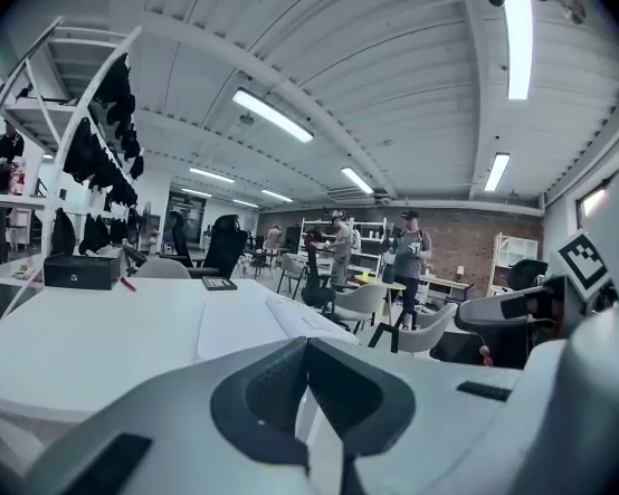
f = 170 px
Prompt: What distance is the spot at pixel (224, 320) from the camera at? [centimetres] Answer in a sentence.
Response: Relative to the camera, the spot at pixel (224, 320) sits at a depth of 33.1 cm.

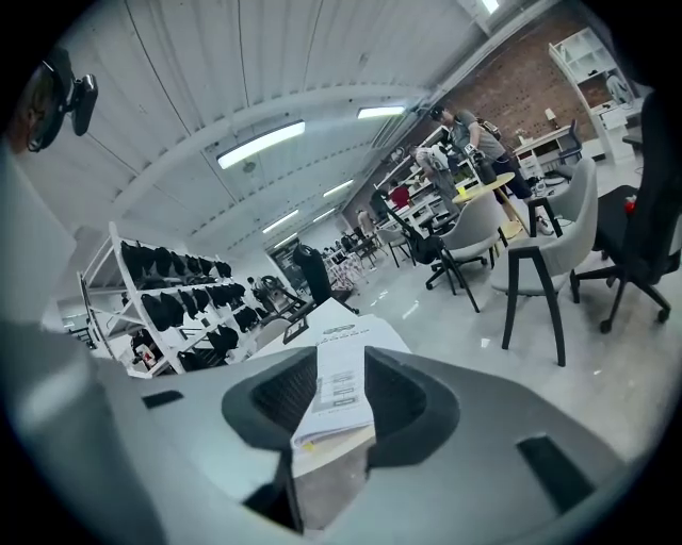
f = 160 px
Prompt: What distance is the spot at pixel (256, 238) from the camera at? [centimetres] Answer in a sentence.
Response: Relative to the camera, the spot at pixel (256, 238) sits at a depth of 415.6 cm.

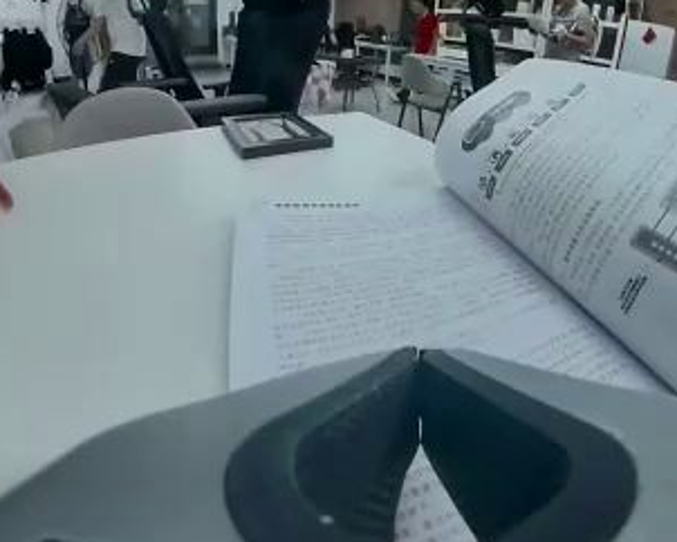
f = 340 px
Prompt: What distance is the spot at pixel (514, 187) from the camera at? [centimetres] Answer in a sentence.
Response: Relative to the camera, the spot at pixel (514, 187) sits at a depth of 21.0 cm.

